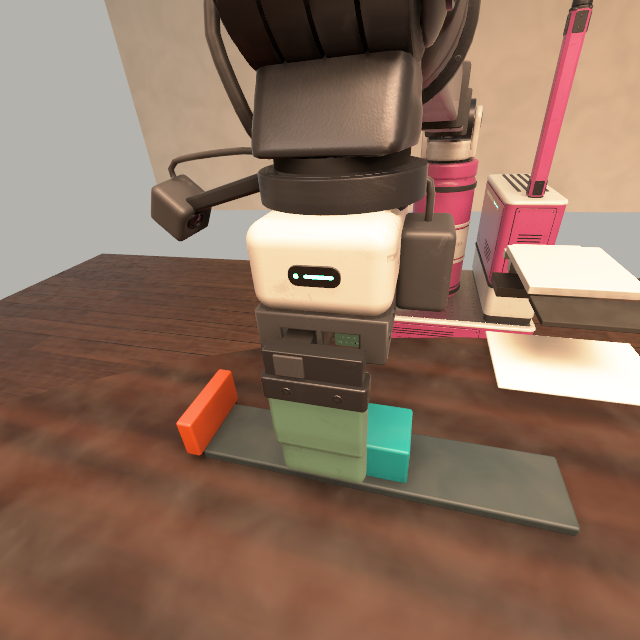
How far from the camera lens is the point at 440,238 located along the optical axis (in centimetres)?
13.4

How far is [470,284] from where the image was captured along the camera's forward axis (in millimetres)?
1600

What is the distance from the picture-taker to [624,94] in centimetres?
281.6

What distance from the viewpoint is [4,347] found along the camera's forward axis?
6.075ft

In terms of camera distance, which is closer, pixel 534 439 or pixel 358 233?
pixel 358 233

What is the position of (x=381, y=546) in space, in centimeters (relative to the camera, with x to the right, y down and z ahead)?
(3.5, 13.0, 19.9)

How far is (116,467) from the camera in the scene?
256 millimetres

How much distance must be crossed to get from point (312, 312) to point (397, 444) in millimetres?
123

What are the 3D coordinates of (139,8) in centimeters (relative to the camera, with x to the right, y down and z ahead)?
(-177.6, -306.5, 341.9)

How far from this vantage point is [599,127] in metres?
2.961

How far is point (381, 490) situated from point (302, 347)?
143 mm

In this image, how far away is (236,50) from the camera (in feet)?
11.099

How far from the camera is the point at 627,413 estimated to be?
0.270m

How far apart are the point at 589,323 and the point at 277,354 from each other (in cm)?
26.1

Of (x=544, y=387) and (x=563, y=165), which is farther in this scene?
(x=563, y=165)

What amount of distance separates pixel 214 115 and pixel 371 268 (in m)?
4.398

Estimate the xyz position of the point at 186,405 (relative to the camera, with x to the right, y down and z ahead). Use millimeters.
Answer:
(-118, 75, 307)

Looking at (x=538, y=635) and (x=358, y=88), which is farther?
(x=538, y=635)

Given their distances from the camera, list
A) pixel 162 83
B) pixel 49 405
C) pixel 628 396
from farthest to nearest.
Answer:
1. pixel 162 83
2. pixel 49 405
3. pixel 628 396

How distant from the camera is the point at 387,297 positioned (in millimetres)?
121

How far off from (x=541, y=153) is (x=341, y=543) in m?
1.231

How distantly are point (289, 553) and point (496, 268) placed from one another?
1239 millimetres

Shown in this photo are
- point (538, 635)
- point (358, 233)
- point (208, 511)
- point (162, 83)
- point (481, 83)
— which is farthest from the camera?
point (162, 83)
